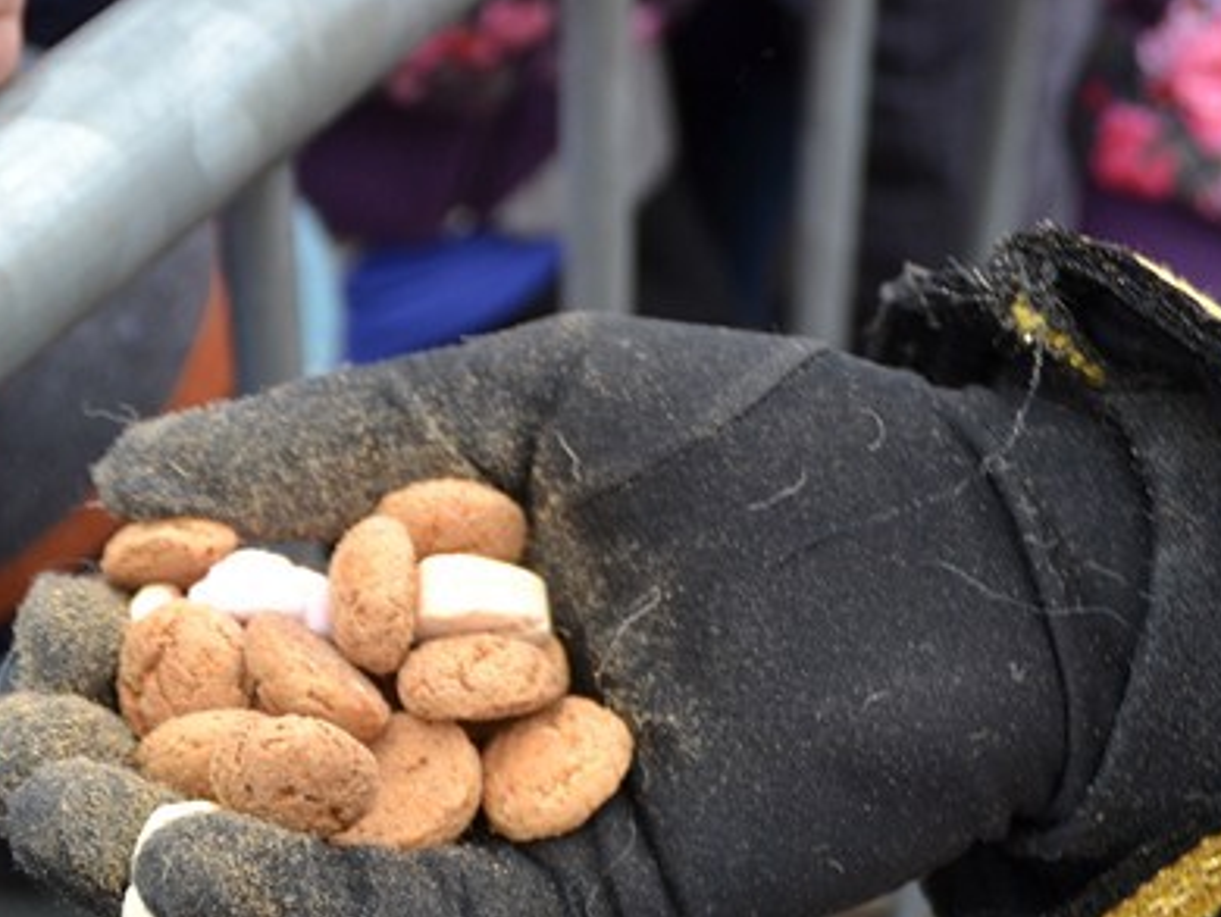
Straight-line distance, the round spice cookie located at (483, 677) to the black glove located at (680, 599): 3.5 centimeters.
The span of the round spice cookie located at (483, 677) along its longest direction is 2.3 centimeters.
